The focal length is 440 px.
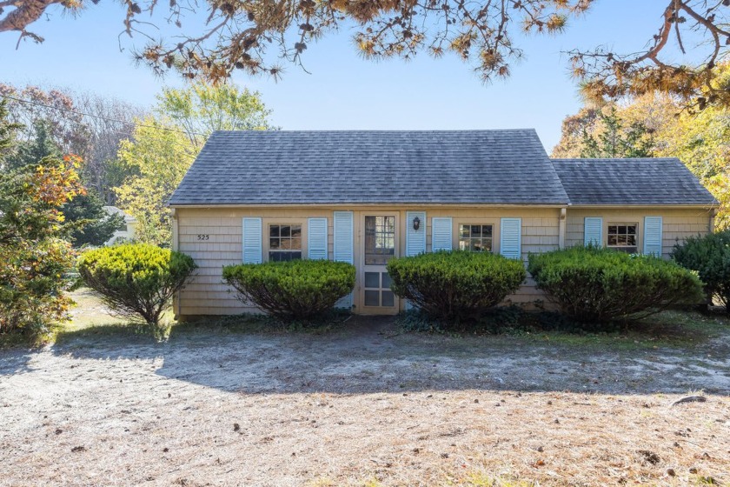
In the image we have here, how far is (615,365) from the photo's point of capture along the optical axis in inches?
225

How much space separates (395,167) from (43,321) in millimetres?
7084

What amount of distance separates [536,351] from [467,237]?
3.01 meters

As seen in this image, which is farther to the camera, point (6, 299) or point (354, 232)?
point (354, 232)

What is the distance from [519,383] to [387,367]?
1.63 m

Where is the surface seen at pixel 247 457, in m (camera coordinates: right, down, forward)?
(-0.86, 1.56, 3.22)

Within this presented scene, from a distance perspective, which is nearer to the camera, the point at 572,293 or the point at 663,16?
the point at 663,16

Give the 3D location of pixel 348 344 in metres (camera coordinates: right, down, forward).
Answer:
(-0.26, 1.61, 7.03)

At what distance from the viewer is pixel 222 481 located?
2898mm

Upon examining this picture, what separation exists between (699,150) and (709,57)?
11491mm

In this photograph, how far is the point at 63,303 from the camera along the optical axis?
748 cm

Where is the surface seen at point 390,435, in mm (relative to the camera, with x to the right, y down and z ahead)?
(201, 1503, 3461)

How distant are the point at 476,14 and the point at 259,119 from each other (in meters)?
16.5

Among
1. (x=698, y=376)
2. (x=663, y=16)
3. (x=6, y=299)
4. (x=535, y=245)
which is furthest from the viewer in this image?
(x=535, y=245)

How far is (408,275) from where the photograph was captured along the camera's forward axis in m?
7.41

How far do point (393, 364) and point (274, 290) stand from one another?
8.81 ft

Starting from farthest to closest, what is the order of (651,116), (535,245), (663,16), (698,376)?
(651,116) > (535,245) > (698,376) > (663,16)

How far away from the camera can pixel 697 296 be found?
703cm

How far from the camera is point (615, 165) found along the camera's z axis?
10742 mm

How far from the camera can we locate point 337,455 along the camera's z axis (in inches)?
124

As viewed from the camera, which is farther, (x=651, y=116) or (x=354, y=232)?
(x=651, y=116)

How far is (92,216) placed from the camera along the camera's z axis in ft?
53.4

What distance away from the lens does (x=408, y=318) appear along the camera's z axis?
8.21 meters
